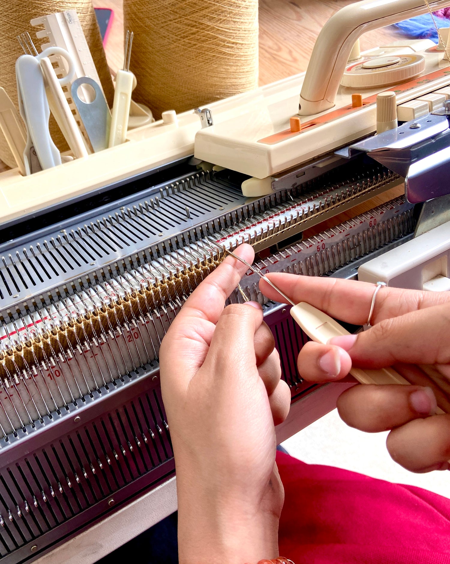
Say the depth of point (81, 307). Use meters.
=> 0.299 meters.
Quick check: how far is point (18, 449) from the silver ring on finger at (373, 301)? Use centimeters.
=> 14.9 centimeters.
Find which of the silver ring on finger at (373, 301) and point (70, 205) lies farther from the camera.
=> Point (70, 205).
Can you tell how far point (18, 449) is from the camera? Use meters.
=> 0.275 meters.
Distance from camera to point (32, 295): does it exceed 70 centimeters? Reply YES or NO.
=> NO.
